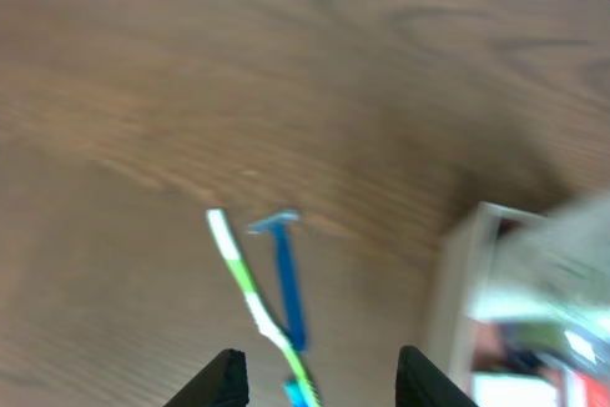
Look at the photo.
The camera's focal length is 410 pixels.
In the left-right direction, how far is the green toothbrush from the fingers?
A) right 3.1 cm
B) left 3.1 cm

B) left 3.1 cm

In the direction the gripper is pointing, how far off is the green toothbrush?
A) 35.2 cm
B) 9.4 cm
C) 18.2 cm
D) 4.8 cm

C) 18.2 cm

